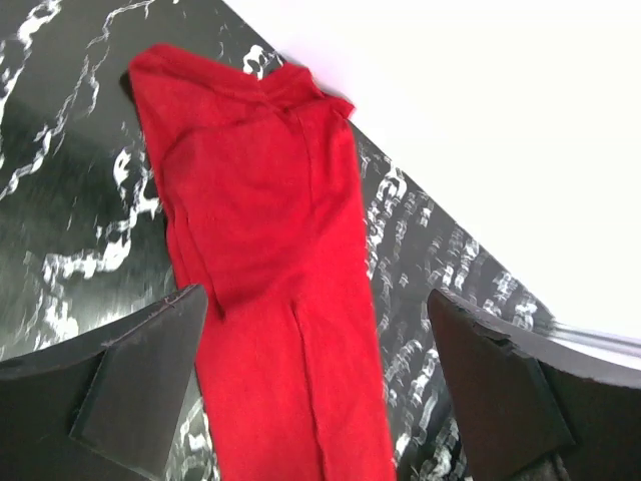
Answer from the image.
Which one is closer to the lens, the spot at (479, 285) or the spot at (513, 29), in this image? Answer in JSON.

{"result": "spot at (513, 29)"}

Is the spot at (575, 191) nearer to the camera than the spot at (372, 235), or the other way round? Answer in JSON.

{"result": "spot at (575, 191)"}

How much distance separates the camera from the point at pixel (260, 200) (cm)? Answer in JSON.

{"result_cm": 40.0}

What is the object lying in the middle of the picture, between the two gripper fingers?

It is a piece of red fabric, loosely folded with some creases.

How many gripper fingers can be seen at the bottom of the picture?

Two gripper fingers.

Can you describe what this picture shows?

A folded red cloth lies on a dark, marble-patterned surface with white veins, with dark gripper fingers at the lower left and lower right and a bright white area at the upper right.

